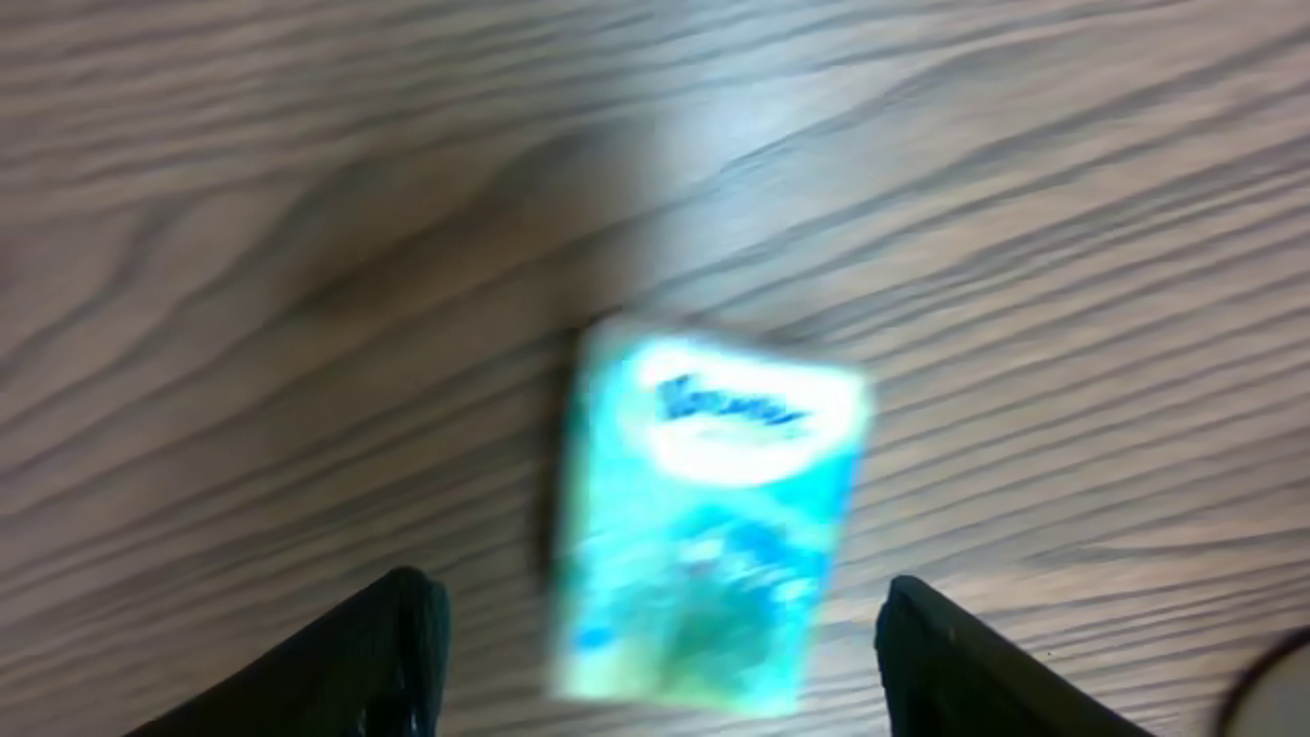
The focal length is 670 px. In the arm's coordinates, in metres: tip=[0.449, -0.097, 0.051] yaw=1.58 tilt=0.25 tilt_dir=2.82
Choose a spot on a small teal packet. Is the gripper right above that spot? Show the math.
Small teal packet: pixel (705, 510)
Where the gripper would land: (640, 520)
Gap right in the picture ~ 0.012 m
Gap up in the picture ~ 0.002 m
Picture right, in the arm's axes = (cos(yaw), sin(yaw)) = (cos(1.58), sin(1.58)) = (-0.009, 1.000)
Picture up, in the arm's axes = (-sin(yaw), cos(yaw)) = (-1.000, -0.009)
Move = gap right * picture right + gap up * picture up = 0.012 * (-0.009, 1.000) + 0.002 * (-1.000, -0.009) = (-0.002, 0.012) m
New position = tip + move = (0.449, -0.097) + (-0.002, 0.012) = (0.447, -0.085) m
Length of the move = sqrt((-0.002)**2 + 0.012**2) = 0.012 m
Lined up (within 0.02 m)? 0.012 < 0.02, so yes
